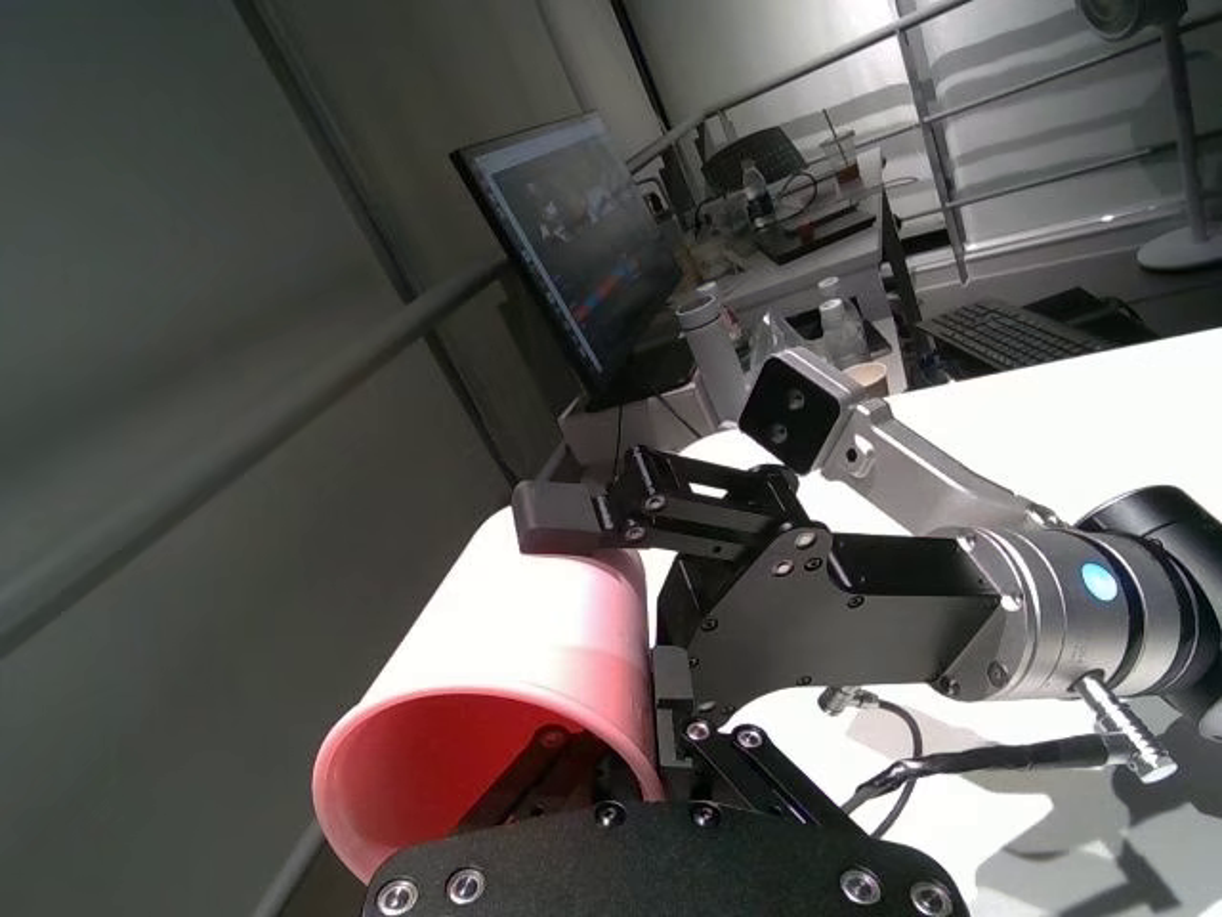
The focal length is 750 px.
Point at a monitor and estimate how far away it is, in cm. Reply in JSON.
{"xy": [575, 230], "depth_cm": 115.4}
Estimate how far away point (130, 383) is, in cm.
87.0
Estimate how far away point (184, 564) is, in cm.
86.3
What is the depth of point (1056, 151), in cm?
258.3
